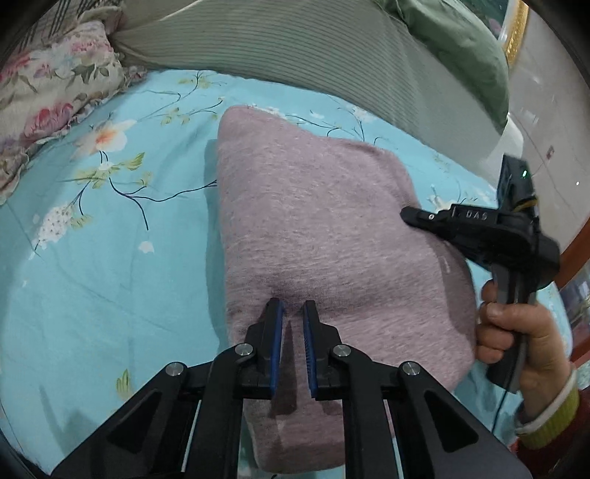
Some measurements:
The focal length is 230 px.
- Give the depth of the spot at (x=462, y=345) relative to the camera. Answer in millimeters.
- Its depth is about 143 millimeters.
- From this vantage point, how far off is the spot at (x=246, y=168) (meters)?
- 0.157 meters from the camera.
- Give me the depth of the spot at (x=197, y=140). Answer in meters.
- It's about 0.235 meters away.
